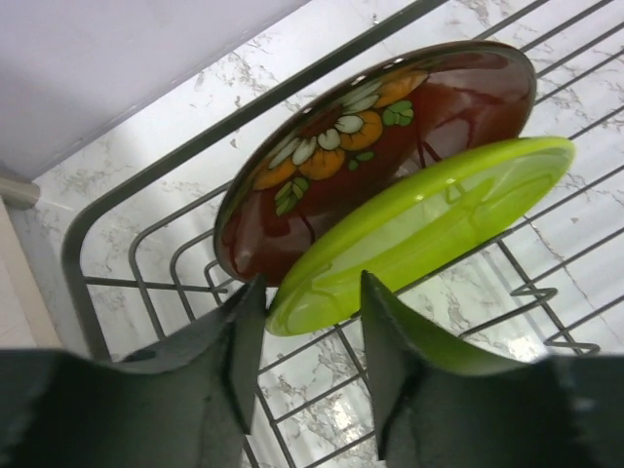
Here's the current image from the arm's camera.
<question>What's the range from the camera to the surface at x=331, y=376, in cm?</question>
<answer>approximately 24.5 cm</answer>
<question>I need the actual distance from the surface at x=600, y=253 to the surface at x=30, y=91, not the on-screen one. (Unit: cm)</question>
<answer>approximately 39.1 cm</answer>
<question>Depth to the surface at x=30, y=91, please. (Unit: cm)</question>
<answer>approximately 26.4 cm</answer>
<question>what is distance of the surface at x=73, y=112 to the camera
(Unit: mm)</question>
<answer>approximately 294 mm</answer>
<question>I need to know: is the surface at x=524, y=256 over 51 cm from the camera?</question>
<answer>no</answer>
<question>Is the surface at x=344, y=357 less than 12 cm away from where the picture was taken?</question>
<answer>no</answer>
